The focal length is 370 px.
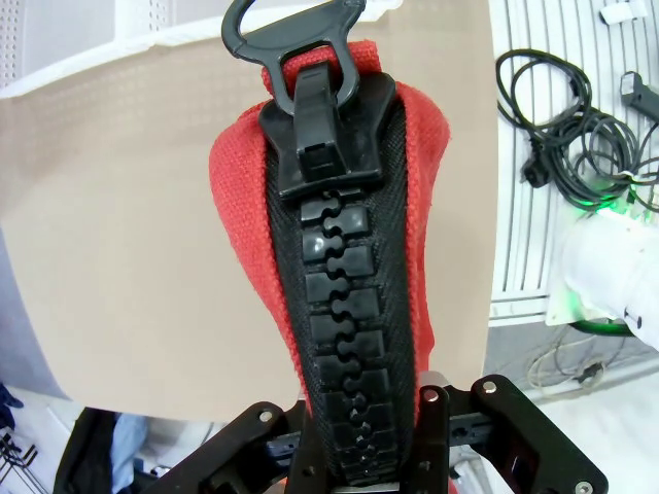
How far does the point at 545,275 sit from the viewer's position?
50.8cm

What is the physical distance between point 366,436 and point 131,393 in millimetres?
476

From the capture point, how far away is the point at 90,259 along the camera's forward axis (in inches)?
14.47

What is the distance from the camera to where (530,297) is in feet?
1.713

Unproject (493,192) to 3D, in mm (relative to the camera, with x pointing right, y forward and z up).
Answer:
(156, 333, 58)

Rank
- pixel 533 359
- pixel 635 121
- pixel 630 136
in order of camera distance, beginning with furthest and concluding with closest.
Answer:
pixel 533 359 → pixel 635 121 → pixel 630 136

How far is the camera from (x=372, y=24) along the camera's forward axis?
286 millimetres

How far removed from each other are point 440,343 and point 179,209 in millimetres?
306

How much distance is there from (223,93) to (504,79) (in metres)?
0.346

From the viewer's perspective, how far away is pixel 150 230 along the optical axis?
35.4 cm

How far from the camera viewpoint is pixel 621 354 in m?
1.447

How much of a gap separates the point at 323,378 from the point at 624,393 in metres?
2.058

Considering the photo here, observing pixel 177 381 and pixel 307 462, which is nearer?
pixel 307 462

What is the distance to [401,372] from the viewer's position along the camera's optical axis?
74 millimetres

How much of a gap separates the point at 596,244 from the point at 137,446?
184.7 cm

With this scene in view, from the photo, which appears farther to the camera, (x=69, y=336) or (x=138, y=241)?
(x=69, y=336)

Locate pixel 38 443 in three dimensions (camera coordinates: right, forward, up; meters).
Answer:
(-2.176, 1.890, -1.416)

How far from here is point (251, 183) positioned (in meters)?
0.080

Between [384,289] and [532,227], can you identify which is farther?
[532,227]

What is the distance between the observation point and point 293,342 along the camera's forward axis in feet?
0.264

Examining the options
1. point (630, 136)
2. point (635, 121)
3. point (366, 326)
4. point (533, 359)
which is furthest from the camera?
point (533, 359)

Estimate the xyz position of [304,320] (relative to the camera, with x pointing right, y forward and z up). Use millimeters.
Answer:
(-5, 73, -13)

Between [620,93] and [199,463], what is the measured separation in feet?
2.104
